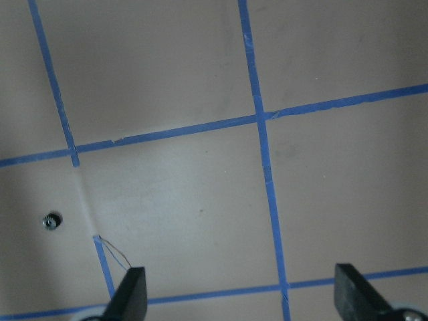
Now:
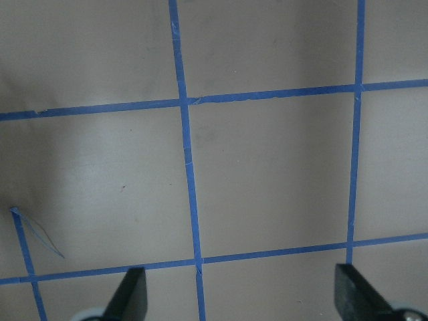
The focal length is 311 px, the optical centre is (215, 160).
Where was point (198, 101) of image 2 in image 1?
[277, 115]
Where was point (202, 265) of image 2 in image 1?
[289, 291]
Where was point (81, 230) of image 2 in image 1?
[161, 256]
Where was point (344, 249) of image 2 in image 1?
out of view
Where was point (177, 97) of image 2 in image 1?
[253, 113]
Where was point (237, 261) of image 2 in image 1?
[327, 286]
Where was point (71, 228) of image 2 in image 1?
[151, 255]
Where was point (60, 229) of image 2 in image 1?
[141, 256]
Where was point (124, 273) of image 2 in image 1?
[206, 299]
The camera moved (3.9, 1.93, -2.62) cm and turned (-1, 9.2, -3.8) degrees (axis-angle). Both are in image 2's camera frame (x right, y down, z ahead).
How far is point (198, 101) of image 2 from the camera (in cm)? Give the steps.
In image 1: (277, 115)
Lens distortion: small
With the camera's turn undone = (277, 115) rotated by (1, -9.2, 3.8) degrees = (229, 113)
Shift in x = 229 − 198 = 31 px
Pixels from centre = 229 − 215 = 14 px
Depth = (focal length × move right − pixels from centre × move ahead) ÷ shift = (311 × 3.9 − 14 × (-2.62)) ÷ 31 = (1212.9 − (-36.68)) ÷ 31 = 1249.58 ÷ 31 = 40.3 cm
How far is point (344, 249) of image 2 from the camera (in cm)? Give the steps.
In image 1: out of view, so can't triangulate
Depth by eye ≈ 48.9 cm
